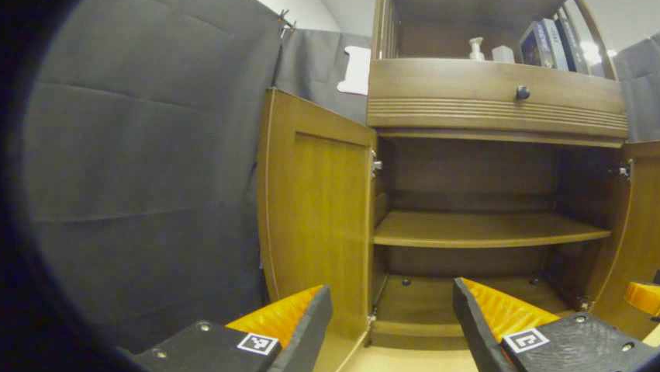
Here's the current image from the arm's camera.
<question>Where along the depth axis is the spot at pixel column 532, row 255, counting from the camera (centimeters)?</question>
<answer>In camera coordinates, the spot at pixel column 532, row 255 has a depth of 58.3 centimeters.</answer>
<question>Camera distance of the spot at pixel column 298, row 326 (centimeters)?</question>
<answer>The spot at pixel column 298, row 326 has a depth from the camera of 10.4 centimeters.</answer>
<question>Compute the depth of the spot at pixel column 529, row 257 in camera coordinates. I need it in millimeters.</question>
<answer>The spot at pixel column 529, row 257 is at a depth of 588 millimeters.</answer>
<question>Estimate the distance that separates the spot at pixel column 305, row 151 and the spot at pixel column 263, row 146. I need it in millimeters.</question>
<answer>The segment joining the spot at pixel column 305, row 151 and the spot at pixel column 263, row 146 has a length of 57 millimeters.</answer>
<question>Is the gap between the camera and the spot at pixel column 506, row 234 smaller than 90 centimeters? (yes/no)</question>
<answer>Yes.</answer>
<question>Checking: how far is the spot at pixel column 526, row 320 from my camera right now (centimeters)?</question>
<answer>The spot at pixel column 526, row 320 has a depth from the camera of 6.9 centimeters.</answer>
